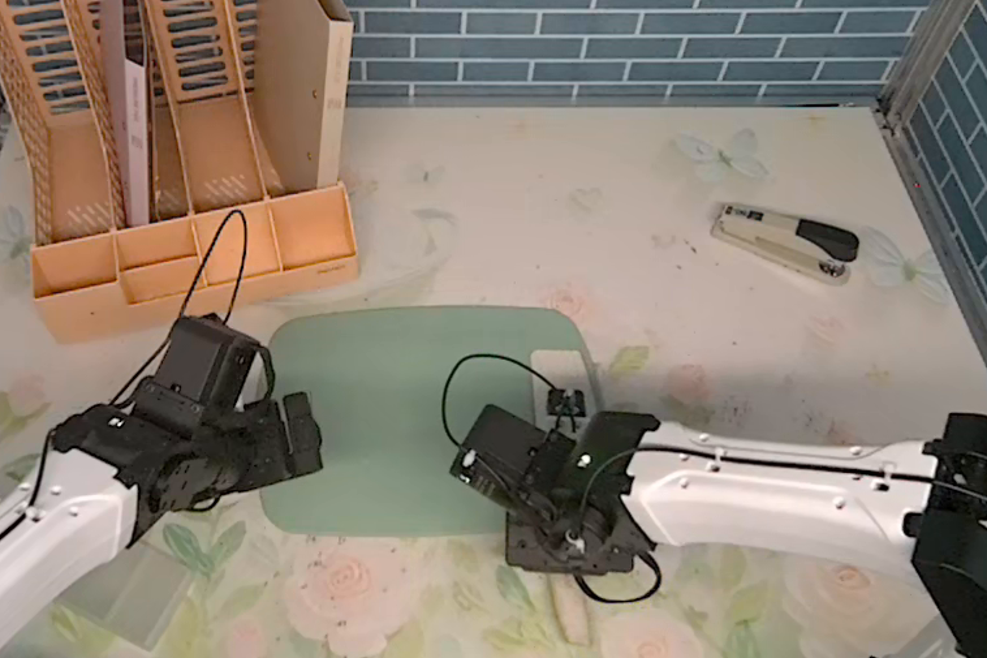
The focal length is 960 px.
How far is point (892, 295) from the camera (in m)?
1.08
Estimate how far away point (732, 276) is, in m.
1.08
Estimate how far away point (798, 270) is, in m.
1.07
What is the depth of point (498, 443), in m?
0.69
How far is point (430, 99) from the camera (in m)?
1.28
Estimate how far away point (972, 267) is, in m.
1.14
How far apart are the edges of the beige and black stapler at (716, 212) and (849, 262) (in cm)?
14.8
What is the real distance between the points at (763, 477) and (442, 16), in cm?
74.7
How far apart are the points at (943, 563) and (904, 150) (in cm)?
93.9
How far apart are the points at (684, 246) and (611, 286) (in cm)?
10.7
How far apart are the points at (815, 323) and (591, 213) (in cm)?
27.2
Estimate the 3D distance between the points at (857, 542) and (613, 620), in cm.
39.0
